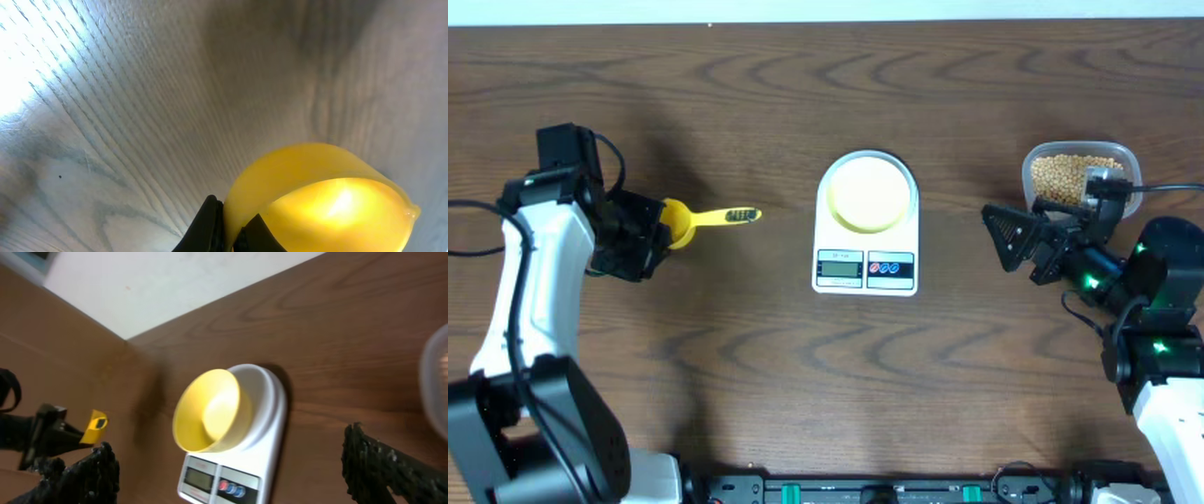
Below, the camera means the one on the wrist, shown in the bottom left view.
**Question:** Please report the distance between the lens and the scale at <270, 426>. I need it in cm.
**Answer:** about 28.8 cm

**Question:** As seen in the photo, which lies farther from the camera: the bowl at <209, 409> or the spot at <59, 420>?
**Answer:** the spot at <59, 420>

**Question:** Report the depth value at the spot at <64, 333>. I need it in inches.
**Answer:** about 33.5 in

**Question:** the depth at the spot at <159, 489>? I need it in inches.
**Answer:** about 16.0 in

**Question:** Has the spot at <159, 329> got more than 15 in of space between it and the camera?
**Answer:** yes

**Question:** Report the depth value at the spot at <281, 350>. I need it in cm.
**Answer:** about 38.5 cm

